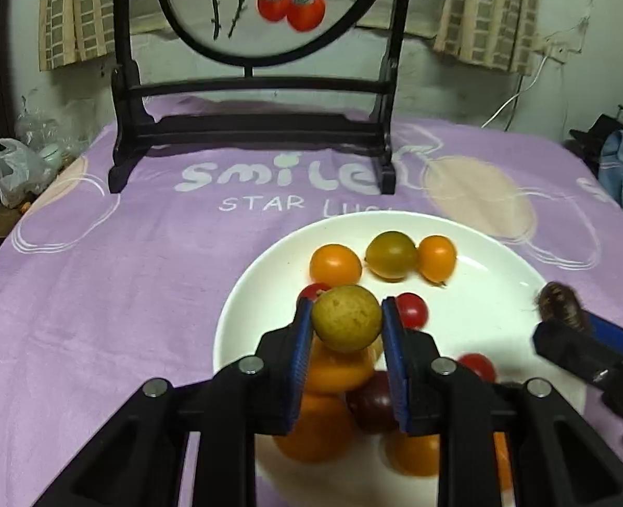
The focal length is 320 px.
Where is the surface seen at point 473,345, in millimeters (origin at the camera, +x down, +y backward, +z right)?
(72, -213, 120)

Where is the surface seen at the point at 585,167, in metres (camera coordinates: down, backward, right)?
(-0.156, -0.433, 0.526)

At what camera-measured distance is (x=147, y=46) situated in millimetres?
776

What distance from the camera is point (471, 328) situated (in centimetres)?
22.4

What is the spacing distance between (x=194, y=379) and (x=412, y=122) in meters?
0.493

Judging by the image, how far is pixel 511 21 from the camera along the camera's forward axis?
1.932ft

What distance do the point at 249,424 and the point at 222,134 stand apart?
15.02 inches

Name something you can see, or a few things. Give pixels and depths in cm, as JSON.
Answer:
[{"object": "white plate", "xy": [492, 288], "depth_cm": 24.4}, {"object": "purple cloth", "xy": [84, 288], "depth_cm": 23.0}, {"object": "small yellow-green fruit", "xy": [345, 319], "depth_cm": 11.4}]

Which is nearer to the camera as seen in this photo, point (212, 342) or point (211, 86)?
point (212, 342)

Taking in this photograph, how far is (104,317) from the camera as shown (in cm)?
21.5

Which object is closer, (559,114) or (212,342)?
(212,342)

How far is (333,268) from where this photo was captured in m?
0.228

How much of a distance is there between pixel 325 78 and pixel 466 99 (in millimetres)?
829

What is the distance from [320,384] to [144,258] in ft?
0.653

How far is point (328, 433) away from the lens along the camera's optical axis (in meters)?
0.144

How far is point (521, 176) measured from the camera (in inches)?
14.96

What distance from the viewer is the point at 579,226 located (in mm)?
311
